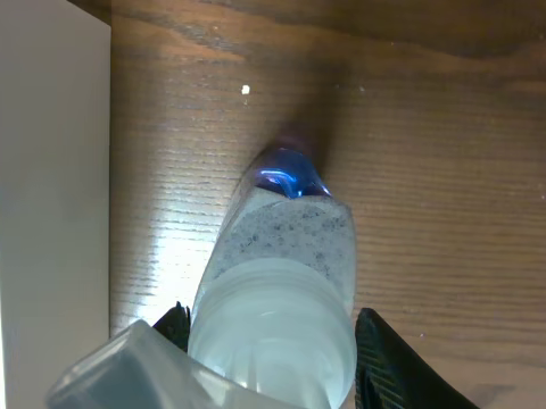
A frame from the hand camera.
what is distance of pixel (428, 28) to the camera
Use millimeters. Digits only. 187
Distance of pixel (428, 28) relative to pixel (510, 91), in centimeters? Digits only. 5.6
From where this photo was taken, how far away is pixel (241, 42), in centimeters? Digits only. 18.6
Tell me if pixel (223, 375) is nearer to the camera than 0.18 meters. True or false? true
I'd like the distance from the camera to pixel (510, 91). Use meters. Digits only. 0.195
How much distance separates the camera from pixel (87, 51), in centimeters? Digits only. 16.1
